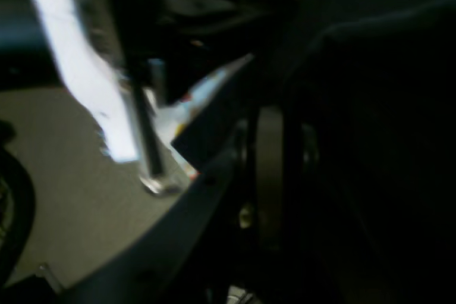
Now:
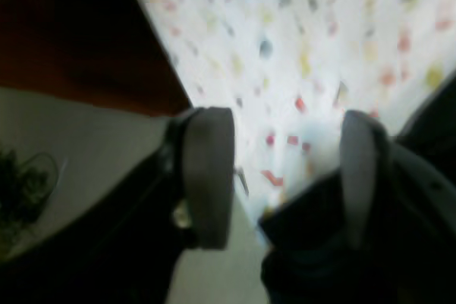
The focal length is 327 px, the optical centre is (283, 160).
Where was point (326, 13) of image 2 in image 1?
out of view
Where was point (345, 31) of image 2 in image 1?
out of view
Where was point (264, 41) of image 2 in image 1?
out of view
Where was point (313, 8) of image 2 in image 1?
out of view
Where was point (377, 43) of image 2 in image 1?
out of view
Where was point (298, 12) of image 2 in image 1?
out of view
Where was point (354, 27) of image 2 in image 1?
out of view
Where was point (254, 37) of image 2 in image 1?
out of view
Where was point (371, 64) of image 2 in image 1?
out of view
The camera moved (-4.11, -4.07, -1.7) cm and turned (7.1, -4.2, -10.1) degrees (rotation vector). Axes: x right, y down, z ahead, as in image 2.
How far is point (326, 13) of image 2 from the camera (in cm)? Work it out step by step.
Same point in image 1: out of view, so can't triangulate
Estimated depth ≈ 23.4 cm
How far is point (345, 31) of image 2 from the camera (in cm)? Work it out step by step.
Same point in image 1: out of view, so can't triangulate
Estimated depth ≈ 22.9 cm
